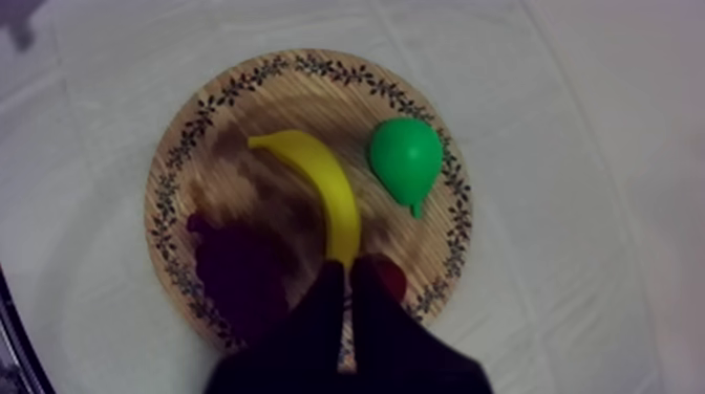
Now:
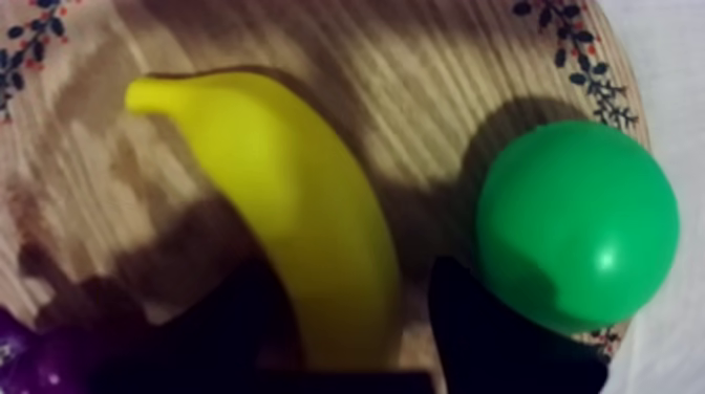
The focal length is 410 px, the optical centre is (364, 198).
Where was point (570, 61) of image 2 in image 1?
[396, 104]
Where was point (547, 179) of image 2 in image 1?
[382, 134]
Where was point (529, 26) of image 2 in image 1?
[377, 97]
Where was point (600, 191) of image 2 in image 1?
[397, 131]
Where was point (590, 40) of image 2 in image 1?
[403, 94]
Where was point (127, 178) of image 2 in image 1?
[245, 175]
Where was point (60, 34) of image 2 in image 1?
[211, 124]
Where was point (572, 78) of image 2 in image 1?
[399, 110]
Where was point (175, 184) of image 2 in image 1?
[266, 175]
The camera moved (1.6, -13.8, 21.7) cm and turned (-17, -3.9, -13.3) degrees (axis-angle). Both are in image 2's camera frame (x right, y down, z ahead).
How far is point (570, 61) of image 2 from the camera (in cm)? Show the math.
Match in image 1: (396, 104)
Lens distortion: too large to triangulate
Depth ≈ 12.6 cm
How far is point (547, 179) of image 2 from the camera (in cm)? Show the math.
Match in image 1: (382, 134)
Lens distortion: too large to triangulate
Depth ≈ 9.3 cm
